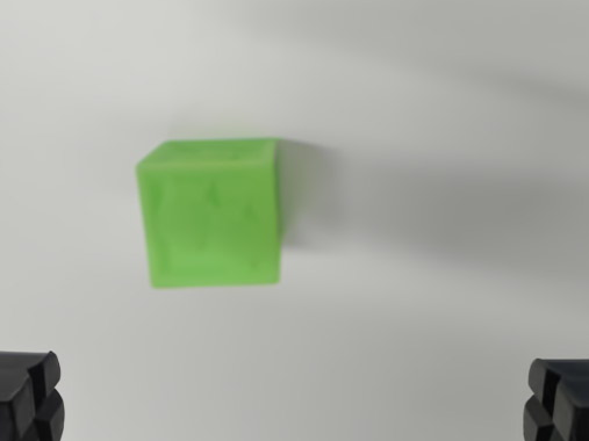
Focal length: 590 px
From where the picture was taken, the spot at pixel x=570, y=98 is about 27.2cm away.
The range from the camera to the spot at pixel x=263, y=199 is 23.5cm.
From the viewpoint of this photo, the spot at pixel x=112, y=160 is 28.5cm away.
